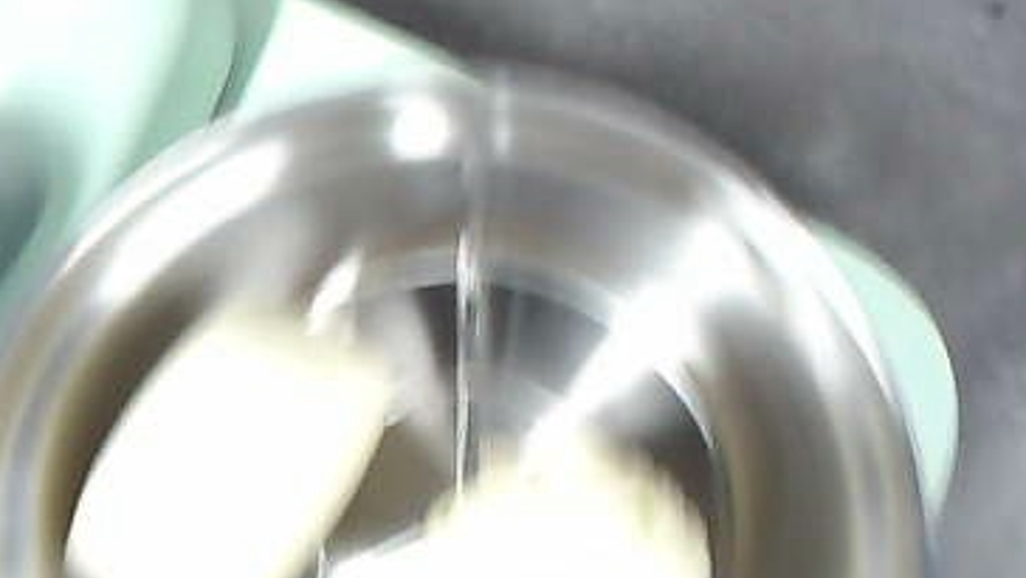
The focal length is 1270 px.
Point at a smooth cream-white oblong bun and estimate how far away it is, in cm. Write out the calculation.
Position in the image: (226, 472)
Opposite edges: (124, 409), (322, 538)
Size in the image = √((322 − 124)² + (538 − 409)²) = 236 px
Real size ≈ 4.1 cm
Distance from the camera = focal length × real size / size in the image = 1270 × 4.1 / 236 = 22.1 cm
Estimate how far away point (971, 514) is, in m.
0.342
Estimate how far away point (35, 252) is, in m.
0.254
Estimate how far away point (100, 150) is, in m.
0.253
